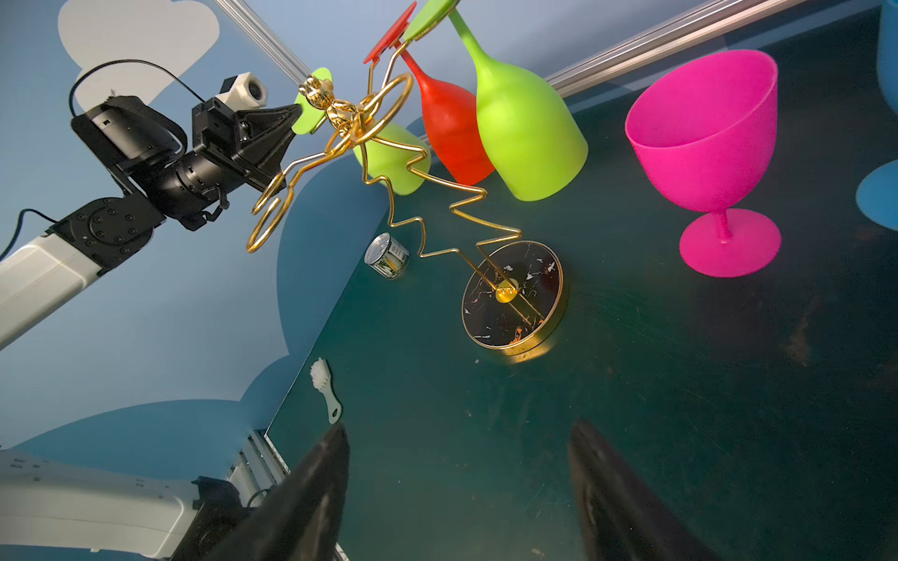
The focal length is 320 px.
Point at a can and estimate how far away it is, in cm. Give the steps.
Position in the image: (388, 254)
Opposite edges: (371, 244), (405, 268)
Span in pixels = sqrt((405 - 371)^2 + (268 - 244)^2) = 42 px
Actual span: about 9.2 cm
Distance from the camera = focal length * actual span / span in pixels = 320 * 9.2 / 42 = 70.1 cm
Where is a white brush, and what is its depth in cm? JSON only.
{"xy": [319, 369], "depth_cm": 65.6}
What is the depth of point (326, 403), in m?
0.602
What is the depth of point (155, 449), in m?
0.623
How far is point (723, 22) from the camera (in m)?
0.372
